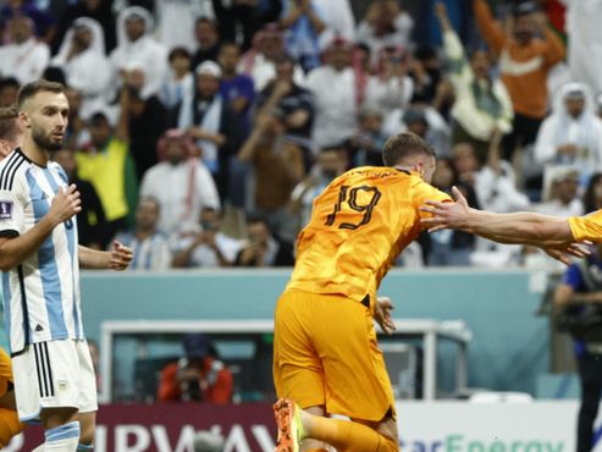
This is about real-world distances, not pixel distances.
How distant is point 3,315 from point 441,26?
9236 mm

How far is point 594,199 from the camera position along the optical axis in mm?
44088

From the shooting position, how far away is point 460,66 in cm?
4975

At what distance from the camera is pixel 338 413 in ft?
74.5

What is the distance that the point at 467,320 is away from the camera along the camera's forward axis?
47784 mm

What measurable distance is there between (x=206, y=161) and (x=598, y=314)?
8.30 metres

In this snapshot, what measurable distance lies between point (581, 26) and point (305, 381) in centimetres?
2717

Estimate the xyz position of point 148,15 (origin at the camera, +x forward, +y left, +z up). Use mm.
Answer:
(52793, 1795, 2478)

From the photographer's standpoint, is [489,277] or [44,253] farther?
[489,277]

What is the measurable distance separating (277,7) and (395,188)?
29776 mm

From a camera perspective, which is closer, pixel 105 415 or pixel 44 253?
pixel 44 253

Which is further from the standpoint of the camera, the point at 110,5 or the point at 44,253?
the point at 110,5

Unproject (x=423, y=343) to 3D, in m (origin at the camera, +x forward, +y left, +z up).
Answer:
(47.39, -1.29, -1.25)

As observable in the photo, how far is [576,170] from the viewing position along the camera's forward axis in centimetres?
4593

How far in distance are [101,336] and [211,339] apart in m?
1.39

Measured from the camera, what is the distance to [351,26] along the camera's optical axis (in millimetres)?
51845

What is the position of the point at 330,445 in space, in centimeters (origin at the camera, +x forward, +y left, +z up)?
(2231, -15, -109)

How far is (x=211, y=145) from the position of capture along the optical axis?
163ft

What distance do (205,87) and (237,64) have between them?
138 cm

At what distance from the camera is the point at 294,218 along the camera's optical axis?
4859 cm

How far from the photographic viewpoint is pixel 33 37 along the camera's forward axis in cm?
5265
